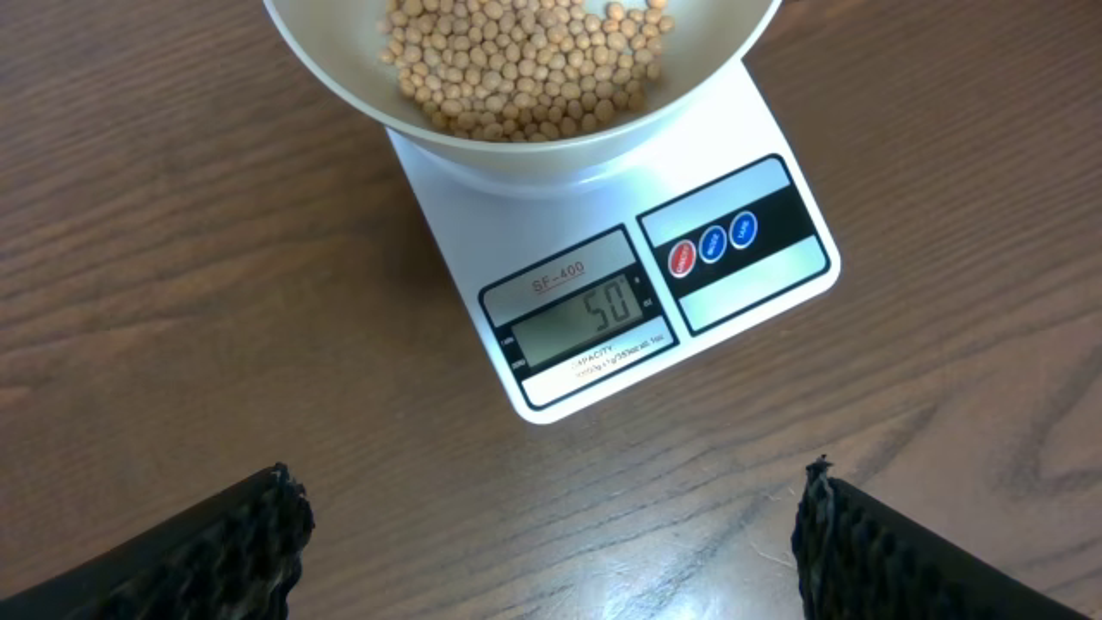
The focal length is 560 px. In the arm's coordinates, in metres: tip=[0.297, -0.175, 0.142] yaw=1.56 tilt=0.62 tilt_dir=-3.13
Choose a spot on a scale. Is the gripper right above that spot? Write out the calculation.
Scale: at (622, 260)
Going straight down, the gripper lands at: (555, 445)
Gap right in the image ≈ 0.027 m
Gap up in the image ≈ 0.077 m
Image right, in the arm's axes = (cos(yaw), sin(yaw)) = (cos(1.56), sin(1.56)) = (0.011, 1.000)
Image up, in the arm's axes = (-sin(yaw), cos(yaw)) = (-1.000, 0.011)
Move = gap right × image right + gap up × image up = 0.027 × (0.011, 1.000) + 0.077 × (-1.000, 0.011) = (-0.077, 0.028) m
Target = tip + move = (0.297, -0.175) + (-0.077, 0.028) = (0.220, -0.147) m
Length of the move = √((-0.077)² + 0.028²) = 0.082 m
Lined up (within 0.02 m)? 0.082 ≥ 0.02, so no
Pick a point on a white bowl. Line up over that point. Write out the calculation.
White bowl: at (328, 26)
Going straight down, the gripper lands at: (555, 445)
Gap right in the image ≈ -0.080 m
Gap up in the image ≈ 0.145 m
Image right, in the arm's axes = (cos(yaw), sin(yaw)) = (cos(1.56), sin(1.56)) = (0.011, 1.000)
Image up, in the arm's axes = (-sin(yaw), cos(yaw)) = (-1.000, 0.011)
Move = gap right × image right + gap up × image up = -0.080 × (0.011, 1.000) + 0.145 × (-1.000, 0.011) = (-0.146, -0.078) m
Target = tip + move = (0.297, -0.175) + (-0.146, -0.078) = (0.151, -0.253) m
Length of the move = √((-0.146)² + (-0.078)²) = 0.166 m
Lined up before moving (within 0.02 m)? 0.166 ≥ 0.02, so no
